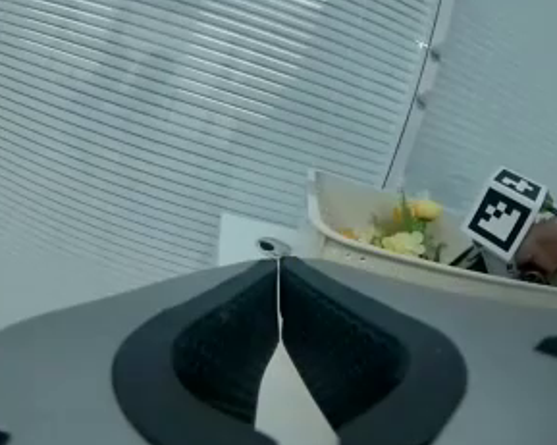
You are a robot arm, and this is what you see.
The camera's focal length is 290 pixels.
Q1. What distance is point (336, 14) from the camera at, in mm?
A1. Estimated at 443 mm.

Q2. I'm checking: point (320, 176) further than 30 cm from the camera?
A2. Yes

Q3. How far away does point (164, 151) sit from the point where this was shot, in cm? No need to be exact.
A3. About 52 cm.

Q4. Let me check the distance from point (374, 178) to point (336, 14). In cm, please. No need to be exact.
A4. roughly 35 cm

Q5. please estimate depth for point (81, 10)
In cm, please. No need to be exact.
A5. Depth: 38 cm.

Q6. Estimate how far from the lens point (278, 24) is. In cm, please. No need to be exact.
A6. Roughly 44 cm from the viewpoint.

